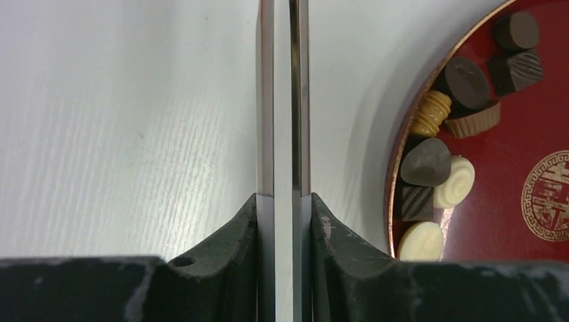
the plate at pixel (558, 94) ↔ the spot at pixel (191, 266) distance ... 27.8 cm.
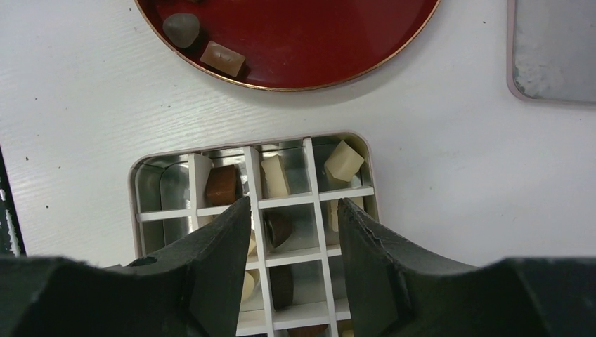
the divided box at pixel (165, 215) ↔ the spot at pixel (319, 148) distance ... 14.0 cm.
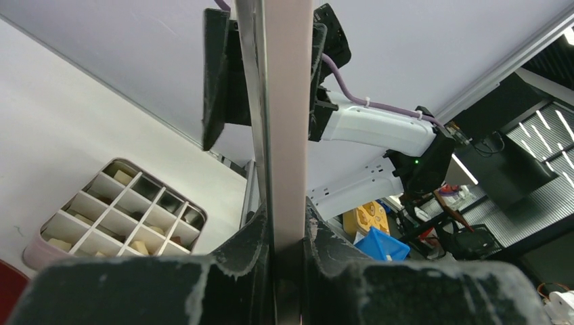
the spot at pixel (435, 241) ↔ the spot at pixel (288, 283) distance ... 425.3 cm.
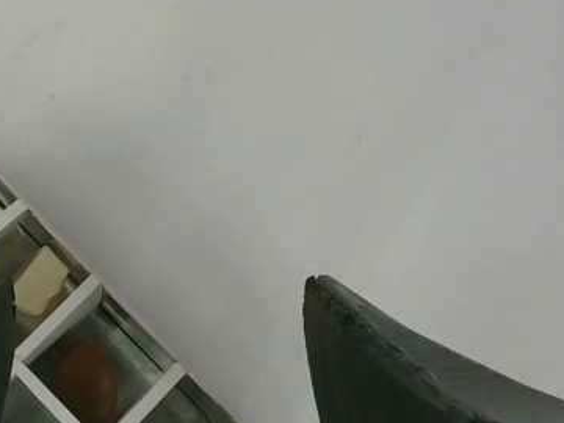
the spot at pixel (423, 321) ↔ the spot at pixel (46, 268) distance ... 19.3 cm.
